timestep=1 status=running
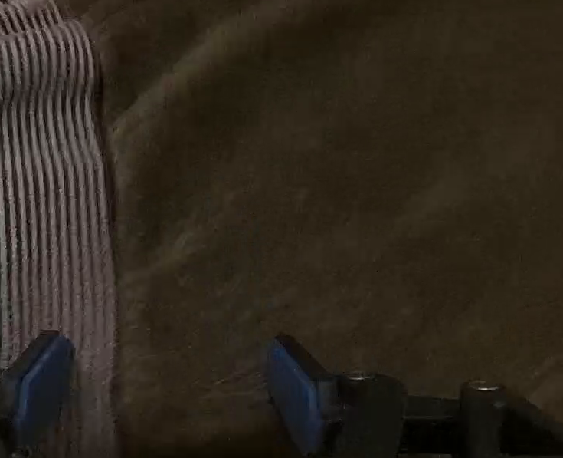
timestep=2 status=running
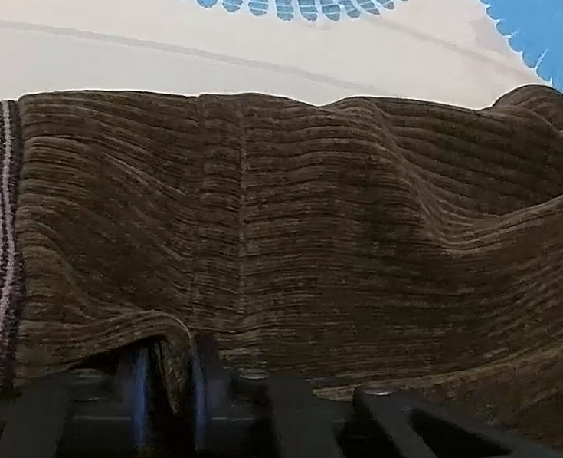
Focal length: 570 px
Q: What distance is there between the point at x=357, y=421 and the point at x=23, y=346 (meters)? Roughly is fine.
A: distance from the point at x=357, y=421 to the point at x=23, y=346 is roughly 0.07 m
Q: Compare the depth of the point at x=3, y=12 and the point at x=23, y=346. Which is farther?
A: Comparing the point at x=3, y=12 with the point at x=23, y=346, the object at greater depth is the point at x=3, y=12.
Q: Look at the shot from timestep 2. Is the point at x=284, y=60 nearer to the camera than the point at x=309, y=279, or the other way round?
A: In the comparison between the point at x=309, y=279 and the point at x=284, y=60, the closer to the camera is the point at x=309, y=279.
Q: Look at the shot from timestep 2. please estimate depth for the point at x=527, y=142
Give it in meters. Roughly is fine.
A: The photo places the point at x=527, y=142 at a depth of 0.20 m.
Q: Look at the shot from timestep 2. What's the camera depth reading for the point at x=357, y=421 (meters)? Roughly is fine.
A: The point at x=357, y=421 sits 0.09 m from the camera.
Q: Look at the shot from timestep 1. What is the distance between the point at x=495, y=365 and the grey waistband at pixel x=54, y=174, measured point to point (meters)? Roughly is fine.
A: The Euclidean distance from the point at x=495, y=365 to the grey waistband at pixel x=54, y=174 measures 0.16 m.
